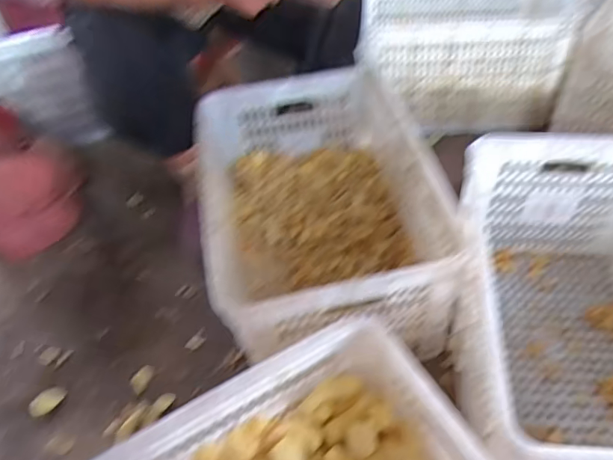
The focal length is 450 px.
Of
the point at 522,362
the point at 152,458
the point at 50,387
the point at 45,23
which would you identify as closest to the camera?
the point at 152,458

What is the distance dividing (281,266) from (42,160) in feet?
2.064

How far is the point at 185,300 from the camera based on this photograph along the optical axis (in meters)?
0.942

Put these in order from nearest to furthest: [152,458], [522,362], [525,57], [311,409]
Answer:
[152,458], [311,409], [522,362], [525,57]

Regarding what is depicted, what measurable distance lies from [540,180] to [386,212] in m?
0.294

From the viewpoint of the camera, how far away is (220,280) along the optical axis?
0.611 metres

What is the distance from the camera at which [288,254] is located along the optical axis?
0.865 m

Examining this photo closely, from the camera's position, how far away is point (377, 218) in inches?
35.69

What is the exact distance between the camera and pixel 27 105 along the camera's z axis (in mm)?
1287

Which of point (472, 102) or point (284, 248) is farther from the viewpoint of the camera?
point (472, 102)

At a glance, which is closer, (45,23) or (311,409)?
(311,409)

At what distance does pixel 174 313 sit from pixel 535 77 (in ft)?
3.287

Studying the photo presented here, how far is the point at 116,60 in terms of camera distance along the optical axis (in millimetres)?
758

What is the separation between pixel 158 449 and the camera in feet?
1.633

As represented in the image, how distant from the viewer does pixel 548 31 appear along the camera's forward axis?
3.316ft

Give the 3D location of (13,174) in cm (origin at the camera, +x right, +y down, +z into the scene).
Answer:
(-61.4, -10.8, 107.2)

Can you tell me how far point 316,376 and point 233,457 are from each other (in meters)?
0.141

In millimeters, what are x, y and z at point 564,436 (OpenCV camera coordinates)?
(421, 337, 646)

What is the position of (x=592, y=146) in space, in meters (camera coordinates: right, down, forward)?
(0.488, -0.141, 0.722)

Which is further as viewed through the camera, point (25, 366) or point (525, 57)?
point (525, 57)

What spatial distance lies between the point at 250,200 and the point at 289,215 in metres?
0.081

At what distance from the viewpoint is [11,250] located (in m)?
1.039

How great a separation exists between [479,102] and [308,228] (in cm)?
60.0
